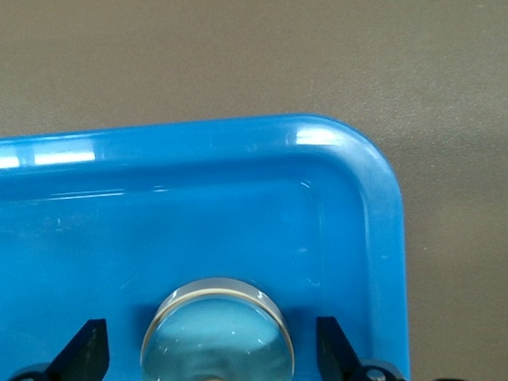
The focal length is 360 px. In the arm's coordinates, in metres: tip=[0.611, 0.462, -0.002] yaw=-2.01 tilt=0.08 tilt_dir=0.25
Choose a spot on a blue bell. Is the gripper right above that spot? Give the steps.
Blue bell: at (216, 346)
Where the gripper would land: (211, 325)
Offset right in the image ≈ 0.006 m
Offset up in the image ≈ 0.007 m (measured parallel to the ground, though from here the point appears below the landing spot)
Image right, in the arm's axes = (cos(yaw), sin(yaw)) = (cos(-2.01), sin(-2.01)) = (-0.425, -0.905)
Image up, in the arm's axes = (-sin(yaw), cos(yaw)) = (0.905, -0.425)
Move = offset right * image right + offset up * image up = 0.006 * (-0.425, -0.905) + 0.007 * (0.905, -0.425) = (0.004, -0.008) m
Target = tip + move = (0.611, 0.462) + (0.004, -0.008) = (0.615, 0.454) m
Distance to move = sqrt(0.004^2 + (-0.008)^2) = 0.009 m
Lined up (within 0.02 m)? 0.009 < 0.02, so yes
